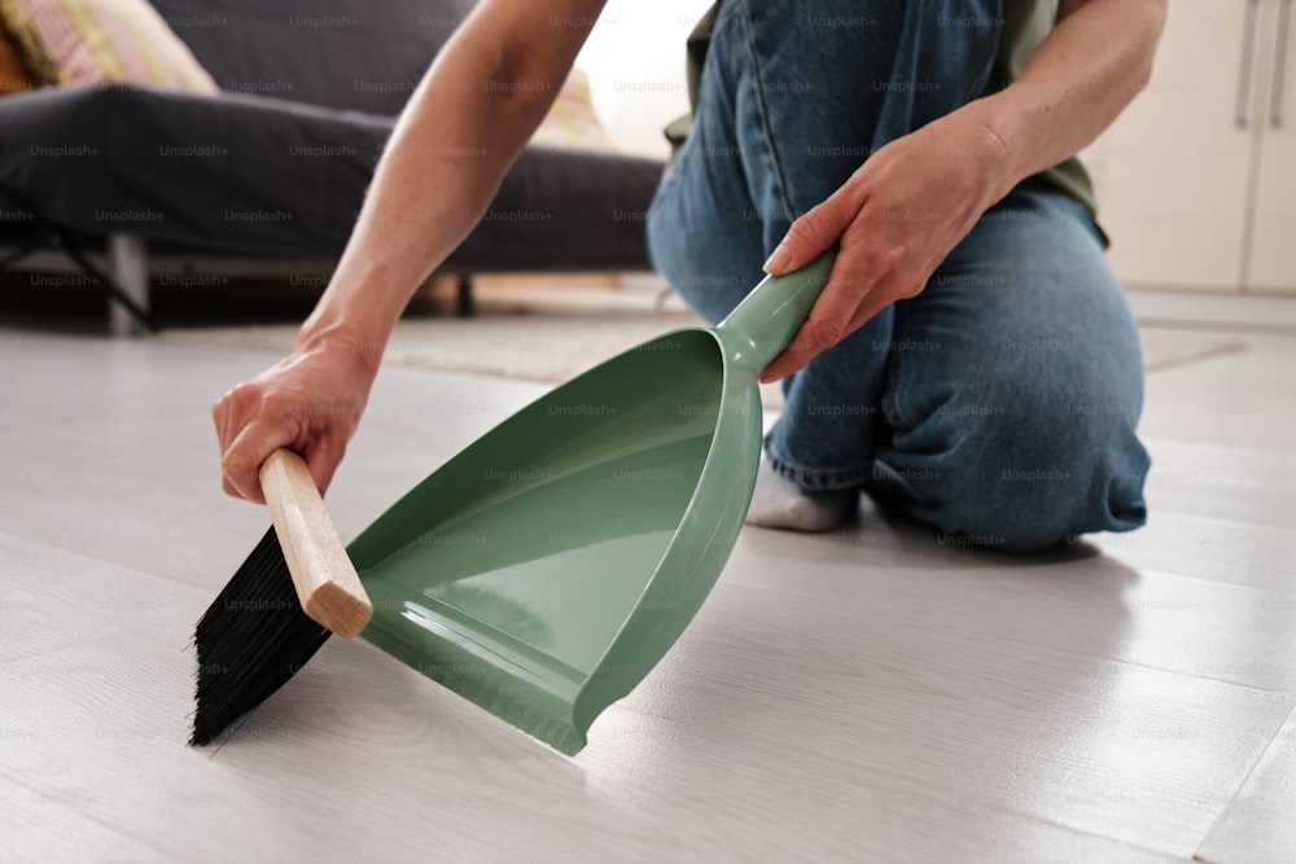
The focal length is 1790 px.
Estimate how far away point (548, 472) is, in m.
0.928
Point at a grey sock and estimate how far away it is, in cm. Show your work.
Position in the image: (795, 504)
Endpoints: (752, 498), (848, 512)
Apparent size = sqrt((848 - 752)^2 + (512 - 498)^2) = 97 px
True size ≈ 6.2 cm
Depth = focal length * true size / apparent size = 1790 * 6.2 / 97 = 114.4 cm
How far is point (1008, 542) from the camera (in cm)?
108.4
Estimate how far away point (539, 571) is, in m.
0.866
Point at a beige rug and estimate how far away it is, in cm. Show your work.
Position in the image: (583, 342)
Endpoints: (163, 334), (1237, 342)
Apparent size = sqrt((1237 - 163)^2 + (342 - 334)^2) = 1074 px
True size ≈ 143.2 cm
Depth = focal length * true size / apparent size = 1790 * 143.2 / 1074 = 238.7 cm
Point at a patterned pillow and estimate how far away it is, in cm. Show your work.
Position in the image: (573, 119)
Endpoints: (573, 149), (574, 69)
Apparent size = sqrt((574 - 573)^2 + (149 - 69)^2) = 80 px
True size ≈ 14.8 cm
Depth = focal length * true size / apparent size = 1790 * 14.8 / 80 = 331.1 cm
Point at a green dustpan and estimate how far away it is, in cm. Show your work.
Position in the image: (585, 525)
Endpoints: (429, 676), (830, 268)
Apparent size = sqrt((830 - 429)^2 + (676 - 268)^2) = 572 px
True size ≈ 28.1 cm
Depth = focal length * true size / apparent size = 1790 * 28.1 / 572 = 87.9 cm
